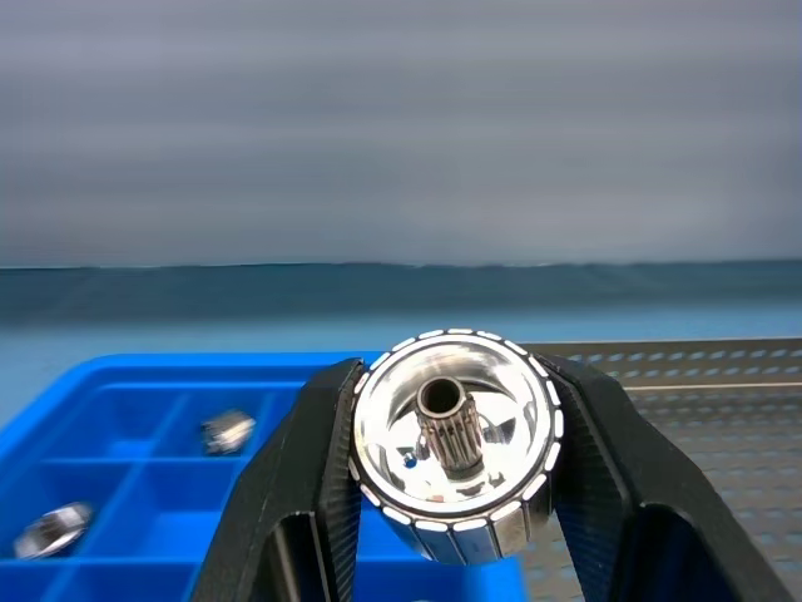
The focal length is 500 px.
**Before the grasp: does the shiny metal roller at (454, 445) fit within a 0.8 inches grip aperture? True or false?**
False

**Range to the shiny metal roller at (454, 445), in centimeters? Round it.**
About 8 centimeters

